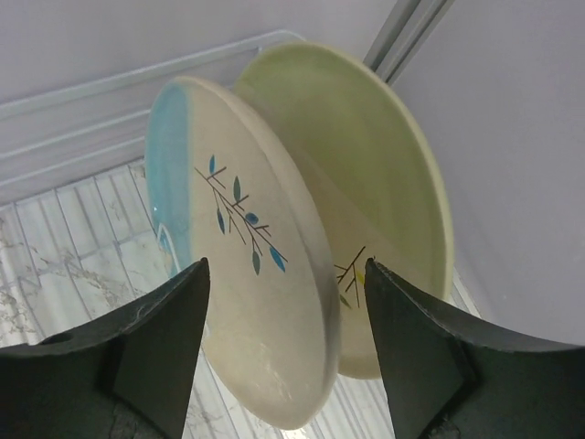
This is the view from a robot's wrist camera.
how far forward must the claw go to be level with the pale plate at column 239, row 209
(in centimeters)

3.7 cm

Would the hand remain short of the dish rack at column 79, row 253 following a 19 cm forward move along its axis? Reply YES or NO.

NO

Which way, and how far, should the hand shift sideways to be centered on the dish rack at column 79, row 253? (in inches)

Left 7.0 in

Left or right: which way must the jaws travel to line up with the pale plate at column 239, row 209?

Left

